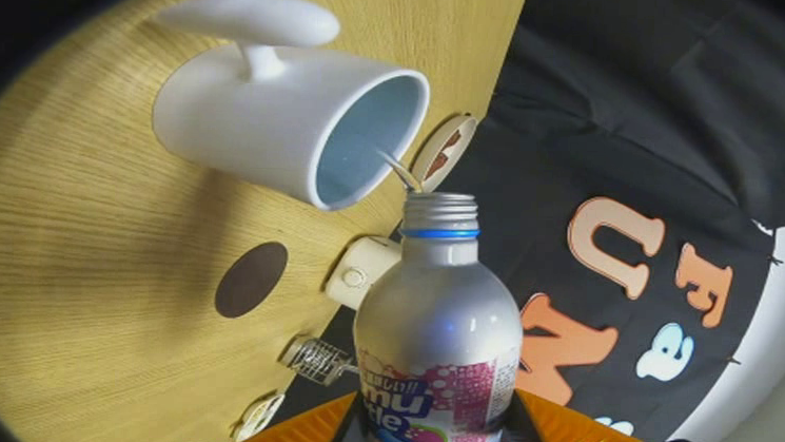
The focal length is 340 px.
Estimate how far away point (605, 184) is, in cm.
70.2
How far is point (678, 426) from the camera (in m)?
0.69
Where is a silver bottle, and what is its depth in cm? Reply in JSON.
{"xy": [437, 324], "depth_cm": 10.6}
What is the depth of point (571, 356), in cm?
71.4
